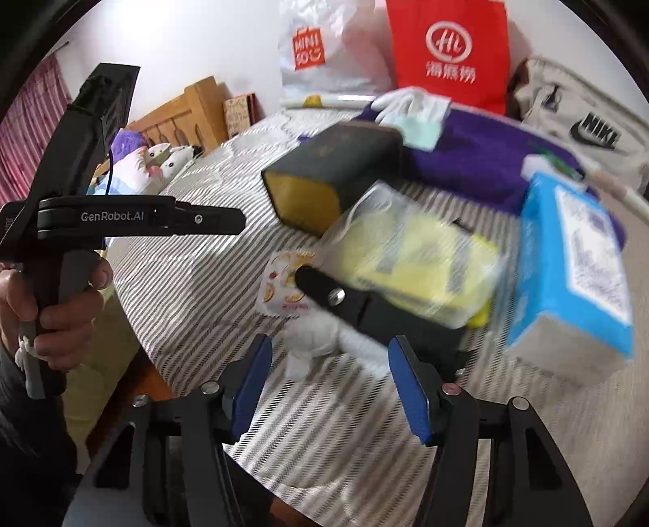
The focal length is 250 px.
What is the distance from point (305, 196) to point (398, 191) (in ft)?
0.360

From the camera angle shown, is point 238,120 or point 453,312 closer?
point 453,312

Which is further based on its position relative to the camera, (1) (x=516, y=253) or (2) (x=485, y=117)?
(2) (x=485, y=117)

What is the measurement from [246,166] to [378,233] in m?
0.271

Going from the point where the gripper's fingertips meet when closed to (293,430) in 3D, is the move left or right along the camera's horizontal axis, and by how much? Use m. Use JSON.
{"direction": "left", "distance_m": 0.023}

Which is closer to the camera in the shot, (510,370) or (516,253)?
(510,370)

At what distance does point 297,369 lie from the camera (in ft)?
0.474

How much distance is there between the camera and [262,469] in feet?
0.379

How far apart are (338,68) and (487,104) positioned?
0.299 m

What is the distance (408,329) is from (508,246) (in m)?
0.135

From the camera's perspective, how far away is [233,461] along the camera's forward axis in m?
0.120

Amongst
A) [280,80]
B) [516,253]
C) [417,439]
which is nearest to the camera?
[417,439]

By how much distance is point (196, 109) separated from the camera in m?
0.717

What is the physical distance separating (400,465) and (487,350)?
91mm

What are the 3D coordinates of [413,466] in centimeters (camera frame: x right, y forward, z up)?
(4.8, 10.5, -10.8)

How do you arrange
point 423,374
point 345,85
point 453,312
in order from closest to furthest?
point 423,374, point 453,312, point 345,85

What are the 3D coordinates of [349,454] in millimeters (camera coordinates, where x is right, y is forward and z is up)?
(11, 116, -102)

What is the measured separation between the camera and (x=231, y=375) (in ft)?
0.265

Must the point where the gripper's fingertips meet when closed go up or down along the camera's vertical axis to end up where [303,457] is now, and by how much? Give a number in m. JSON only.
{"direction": "down", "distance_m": 0.070}

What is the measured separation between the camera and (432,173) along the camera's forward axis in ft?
0.729

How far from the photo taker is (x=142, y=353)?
32.65 inches

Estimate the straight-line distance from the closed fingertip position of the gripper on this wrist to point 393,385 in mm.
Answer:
48

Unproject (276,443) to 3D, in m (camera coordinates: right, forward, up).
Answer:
(-0.032, 0.125, -0.102)

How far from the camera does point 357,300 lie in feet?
0.506

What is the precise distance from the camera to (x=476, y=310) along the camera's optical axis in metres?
0.132

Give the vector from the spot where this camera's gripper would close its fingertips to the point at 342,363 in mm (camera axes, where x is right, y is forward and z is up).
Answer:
(7, 21, -19)

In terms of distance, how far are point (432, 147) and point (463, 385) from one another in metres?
0.258
